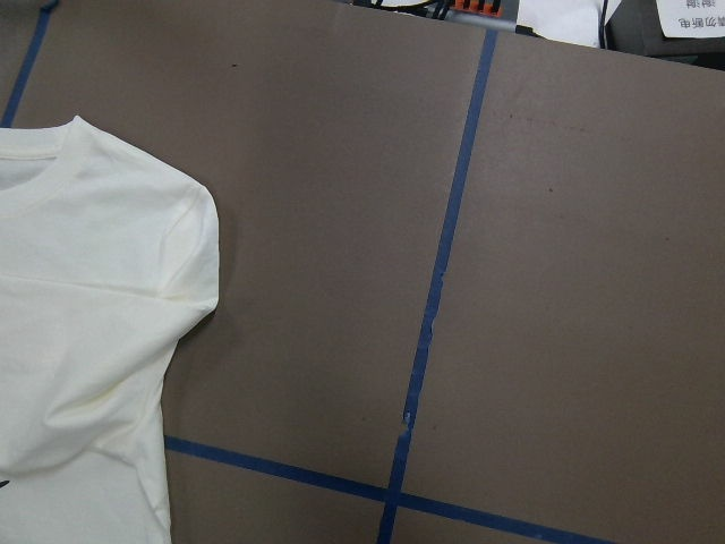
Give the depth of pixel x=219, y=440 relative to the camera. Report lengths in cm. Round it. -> Maybe 41cm.
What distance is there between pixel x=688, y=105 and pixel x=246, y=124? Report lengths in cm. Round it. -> Approximately 38cm.
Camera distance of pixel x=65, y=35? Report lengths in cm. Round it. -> That's 47cm.
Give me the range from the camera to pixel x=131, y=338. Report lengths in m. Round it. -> The depth is 0.42m.
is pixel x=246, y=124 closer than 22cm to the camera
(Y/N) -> N
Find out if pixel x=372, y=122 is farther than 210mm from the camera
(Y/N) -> Y
